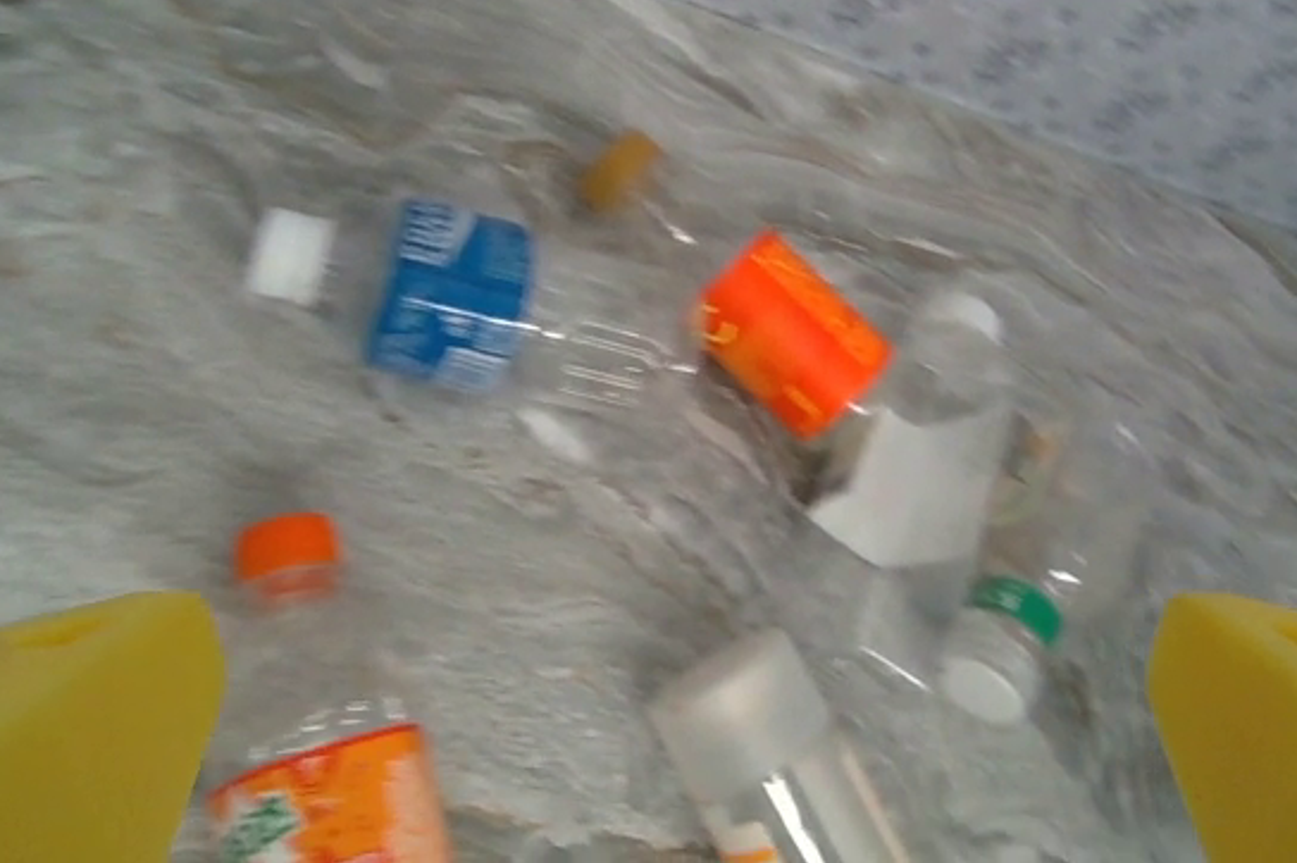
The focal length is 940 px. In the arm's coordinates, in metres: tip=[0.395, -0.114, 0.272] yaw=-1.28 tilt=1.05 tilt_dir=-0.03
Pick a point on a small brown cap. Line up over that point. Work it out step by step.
Small brown cap: pixel (621, 165)
Spot straight below the gripper: (317, 756)
Error right in the image ≈ 0.082 m
Error up in the image ≈ 0.229 m
Image right, in the arm's axes = (cos(yaw), sin(yaw)) = (cos(-1.28), sin(-1.28)) = (0.287, -0.958)
Image up, in the arm's axes = (-sin(yaw), cos(yaw)) = (0.958, 0.287)
Move = error right * image right + error up * image up = 0.082 * (0.287, -0.958) + 0.229 * (0.958, 0.287) = (0.243, -0.013) m
Goal = tip + move = (0.395, -0.114) + (0.243, -0.013) = (0.638, -0.127) m
Length of the move = sqrt(0.243^2 + (-0.013)^2) = 0.243 m
Lined up already (within 0.02 m)? 0.243 >= 0.02, so no
